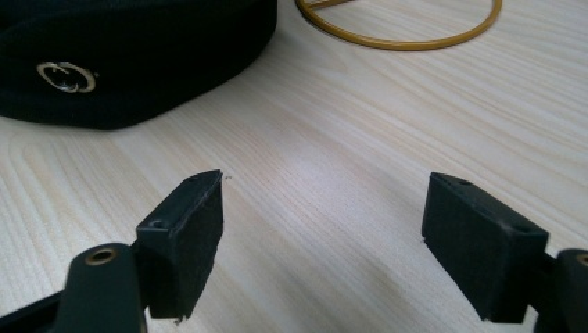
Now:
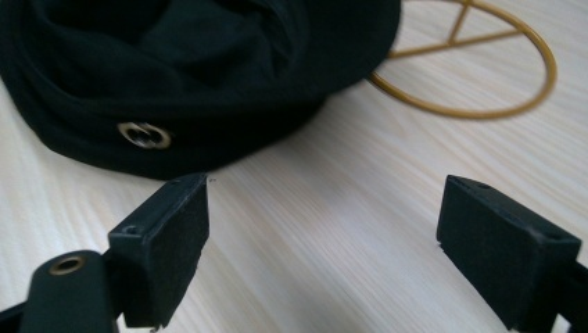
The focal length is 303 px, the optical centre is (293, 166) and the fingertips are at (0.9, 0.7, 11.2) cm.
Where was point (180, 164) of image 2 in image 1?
[112, 109]
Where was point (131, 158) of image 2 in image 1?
[59, 108]
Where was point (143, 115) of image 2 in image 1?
[60, 51]
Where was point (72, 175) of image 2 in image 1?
[6, 134]
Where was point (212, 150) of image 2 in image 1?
[145, 94]
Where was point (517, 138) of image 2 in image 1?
[464, 64]
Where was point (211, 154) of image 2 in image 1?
[145, 98]
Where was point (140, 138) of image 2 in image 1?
[61, 80]
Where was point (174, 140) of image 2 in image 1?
[98, 81]
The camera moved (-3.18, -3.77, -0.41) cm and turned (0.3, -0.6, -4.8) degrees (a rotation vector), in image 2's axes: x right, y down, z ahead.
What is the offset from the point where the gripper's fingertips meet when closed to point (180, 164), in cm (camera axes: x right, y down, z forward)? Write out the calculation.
Match in image 1: (112, 109)
Lens distortion: small
Corrected for the turn = (112, 109) rotated by (-0.3, 0.6, 4.8) degrees = (122, 96)
Parallax in y = 96 − 164 = -68 px
Pixels from centre = 96 − 166 = -70 px
Depth = (focal length × move down − pixels from centre × move ahead) / parallax = (303 × (-3.77) − (-70) × (-0.41)) / (-68) = (-1142.31 − 28.7) / (-68) = -1171.01 / (-68) = 17.2 cm
Right of the camera = (x − centre x) × depth / focal length = (180 − 293) × 17.2 / 303 = -6.4 cm
Down from the camera = (y − centre y) × depth / focal length = (164 − 166) × 17.2 / 303 = -0.1 cm
From the fingertips = (right, down, depth) − fingertips = (-6.4, -0.1, 17.2) − (0.9, 0.7, 11.2) = (-7.3, -0.8, 6.0) cm
Would the fingertips close on that exact spot? no
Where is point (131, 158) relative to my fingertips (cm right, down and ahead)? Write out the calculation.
Match in image 1: (59, 108)
Lens distortion: small
Corrected for the turn = (59, 108) rotated by (-0.3, 0.6, 4.8) degrees = (70, 91)
Parallax in y = 91 − 158 = -67 px
Pixels from centre = 91 − 166 = -75 px
Depth = (focal length × move down − pixels from centre × move ahead) / parallax = (303 × (-3.77) − (-75) × (-0.41)) / (-67) = (-1142.31 − 30.75) / (-67) = -1173.06 / (-67) = 17.5 cm
Right of the camera ≈ -9.5 cm
Down from the camera ≈ -0.4 cm
From the fingertips = (right, down, depth) − fingertips = (-9.5, -0.4, 17.5) − (0.9, 0.7, 11.2) = (-10.4, -1.1, 6.3) cm
Would the fingertips close on that exact spot? no
